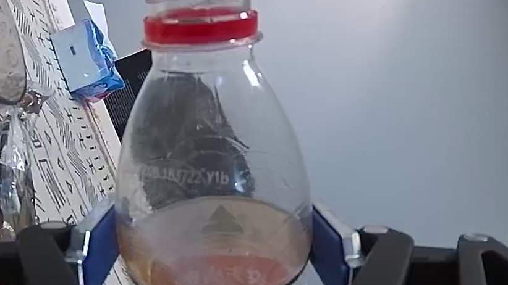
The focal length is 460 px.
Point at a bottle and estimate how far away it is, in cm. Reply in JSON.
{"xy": [212, 190], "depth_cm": 10.8}
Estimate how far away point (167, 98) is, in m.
0.112
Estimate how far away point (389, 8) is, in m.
1.833
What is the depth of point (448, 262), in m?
0.089
